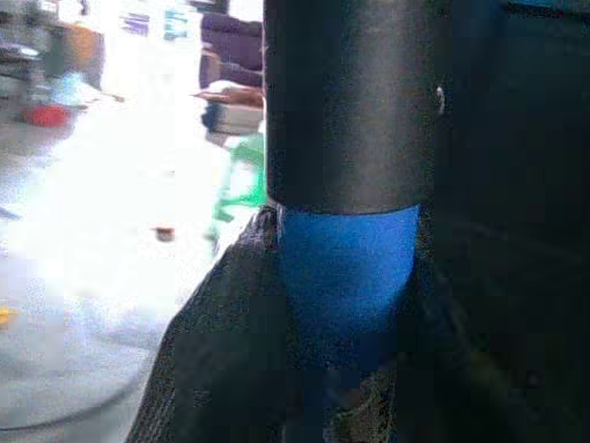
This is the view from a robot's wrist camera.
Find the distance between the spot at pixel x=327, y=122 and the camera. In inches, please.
2.4
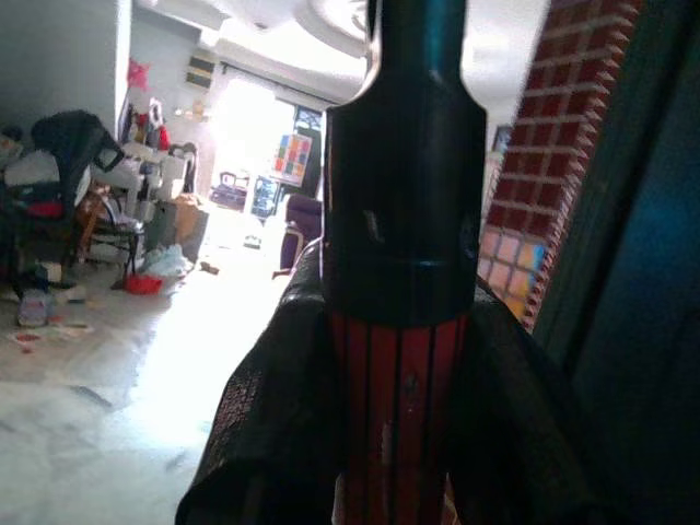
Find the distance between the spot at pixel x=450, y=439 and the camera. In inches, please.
2.7
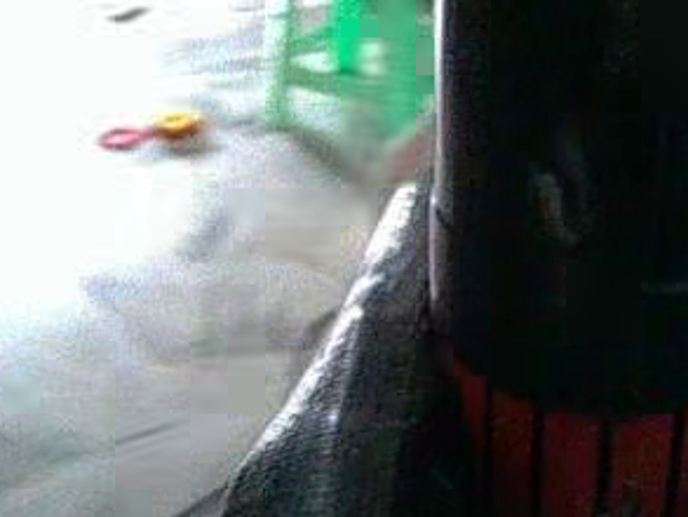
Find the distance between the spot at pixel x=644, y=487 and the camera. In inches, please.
2.5
